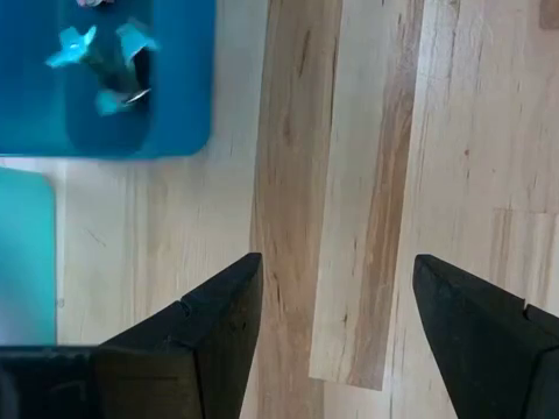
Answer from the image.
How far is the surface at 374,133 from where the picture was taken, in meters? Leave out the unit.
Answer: 0.210
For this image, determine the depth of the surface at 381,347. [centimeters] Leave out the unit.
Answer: 21.5
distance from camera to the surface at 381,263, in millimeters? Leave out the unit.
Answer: 212
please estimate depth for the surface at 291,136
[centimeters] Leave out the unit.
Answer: 22.3
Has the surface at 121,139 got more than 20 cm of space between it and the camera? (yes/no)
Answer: Yes
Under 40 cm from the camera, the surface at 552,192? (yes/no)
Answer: Yes
